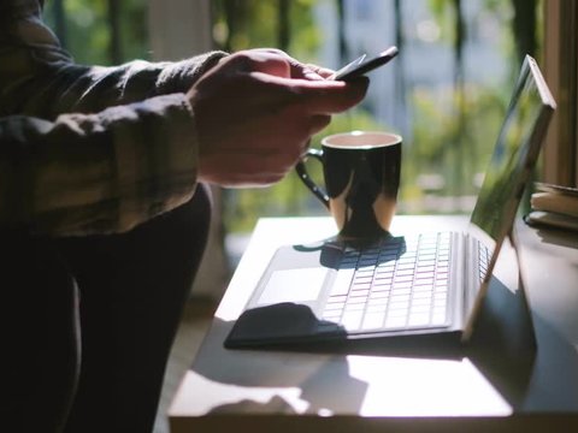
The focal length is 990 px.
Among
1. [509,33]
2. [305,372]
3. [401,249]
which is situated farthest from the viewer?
[509,33]

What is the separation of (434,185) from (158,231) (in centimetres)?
101

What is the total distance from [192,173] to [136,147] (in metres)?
0.05

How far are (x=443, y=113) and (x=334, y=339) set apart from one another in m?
1.18

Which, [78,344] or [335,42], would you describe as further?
[335,42]

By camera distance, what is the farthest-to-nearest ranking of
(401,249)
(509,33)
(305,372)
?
(509,33), (401,249), (305,372)

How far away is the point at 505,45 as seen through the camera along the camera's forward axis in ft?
6.01

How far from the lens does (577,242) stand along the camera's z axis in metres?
1.04

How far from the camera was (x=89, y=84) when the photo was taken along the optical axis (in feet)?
3.73

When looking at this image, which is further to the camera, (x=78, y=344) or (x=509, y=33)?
(x=509, y=33)

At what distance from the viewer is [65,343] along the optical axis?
0.78 metres

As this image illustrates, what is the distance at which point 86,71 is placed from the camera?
1163 millimetres

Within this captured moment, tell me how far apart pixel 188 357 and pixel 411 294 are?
1.02 metres

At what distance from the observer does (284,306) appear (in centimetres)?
85

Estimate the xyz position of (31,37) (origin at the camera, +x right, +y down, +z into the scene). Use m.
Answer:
(-0.30, -0.21, 1.18)

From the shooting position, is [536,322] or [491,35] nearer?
[536,322]

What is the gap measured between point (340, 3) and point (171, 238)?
0.97 m

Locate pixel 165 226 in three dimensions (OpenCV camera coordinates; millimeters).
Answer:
(-126, 10, 1017)

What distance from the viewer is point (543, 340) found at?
78cm

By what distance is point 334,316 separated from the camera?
2.66 feet

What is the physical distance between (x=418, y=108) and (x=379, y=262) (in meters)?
0.97

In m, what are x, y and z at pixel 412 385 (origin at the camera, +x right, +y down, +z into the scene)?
(0.09, 0.12, 0.70)

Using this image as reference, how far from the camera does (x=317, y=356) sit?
2.49 ft
